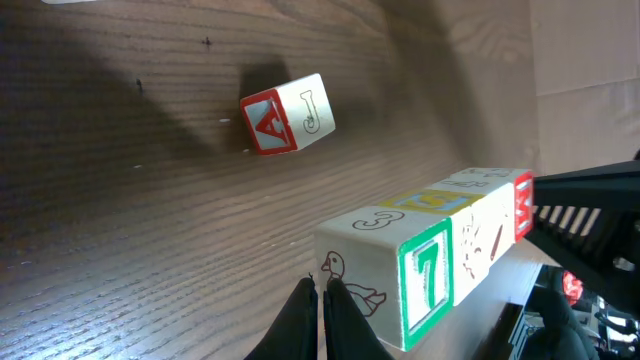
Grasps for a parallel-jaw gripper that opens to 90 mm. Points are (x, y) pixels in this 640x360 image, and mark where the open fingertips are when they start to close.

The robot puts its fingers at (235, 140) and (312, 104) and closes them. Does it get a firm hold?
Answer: Yes

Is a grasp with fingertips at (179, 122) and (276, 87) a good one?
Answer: No

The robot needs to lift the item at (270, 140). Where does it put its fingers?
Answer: [[245, 76], [293, 158]]

